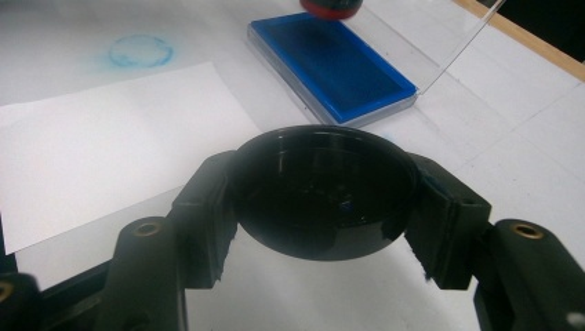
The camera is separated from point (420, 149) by 0.227 meters.
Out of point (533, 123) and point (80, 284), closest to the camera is point (80, 284).
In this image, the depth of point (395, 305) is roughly 0.158 meters.
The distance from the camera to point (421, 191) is 0.088 meters.
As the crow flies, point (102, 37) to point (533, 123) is 0.383 meters.
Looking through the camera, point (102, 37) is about 0.249 meters away.
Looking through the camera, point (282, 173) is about 0.122 meters away.
